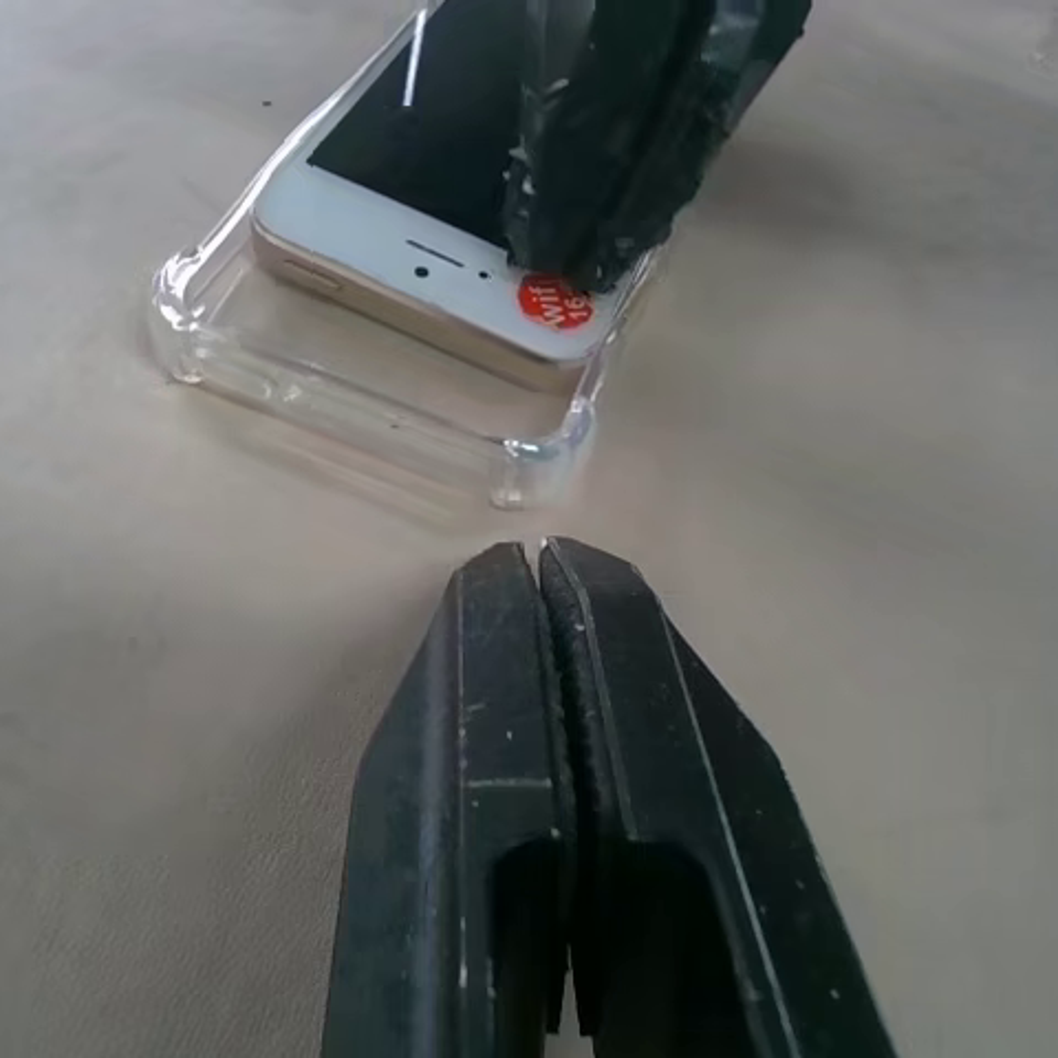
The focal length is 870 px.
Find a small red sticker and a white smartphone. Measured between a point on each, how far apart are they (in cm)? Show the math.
Small red sticker: at (558, 303), depth ≈ 11.8 cm
White smartphone: at (413, 210), depth ≈ 12.2 cm
Offset across the image ≈ 2.4 cm
Depth offset = 12.2 - 11.8 = 0.4 cm
Total distance = sqrt(offset across the image^2 + depth offset^2) = sqrt(2.4^2 + 0.4^2) = 2.4 cm
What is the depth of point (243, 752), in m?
0.09
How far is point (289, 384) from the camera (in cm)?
11.6
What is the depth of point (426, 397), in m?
0.11
